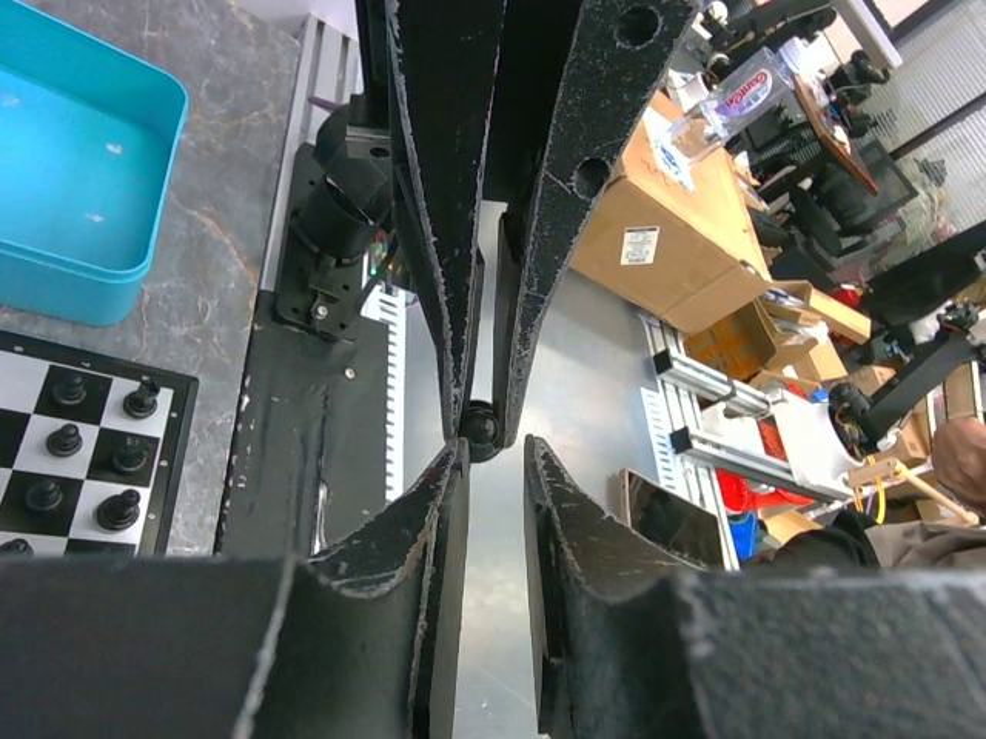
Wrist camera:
remaining TCP advance to the chessboard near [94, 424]?
About 11.5 cm, forward only.
What's the spacing between the jaw tips and the black pawn near [117, 511]?
Around 27.0 cm, I'd say.
From the jaws, how far left or right is the chessboard?
Roughly 22.7 cm to the left for the chessboard.
